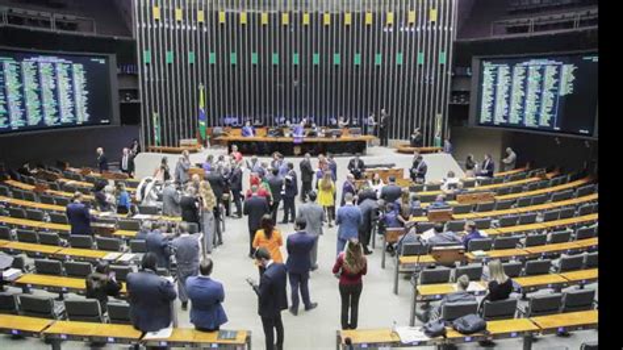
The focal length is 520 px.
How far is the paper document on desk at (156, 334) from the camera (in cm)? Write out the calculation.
Opposite edges: (143, 339), (173, 328)
Physical size ≈ 31.4 cm
Apparent size = √((173 − 143)² + (339 − 328)²) = 32 px
Depth = focal length × physical size ÷ apparent size = 520 × 31.4 ÷ 32 = 510.2 cm
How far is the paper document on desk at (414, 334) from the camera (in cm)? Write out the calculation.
Opposite edges: (399, 337), (430, 338)
Physical size ≈ 31.6 cm
Apparent size = √((430 − 399)² + (338 − 337)²) = 31 px
Depth = focal length × physical size ÷ apparent size = 520 × 31.6 ÷ 31 = 530.1 cm
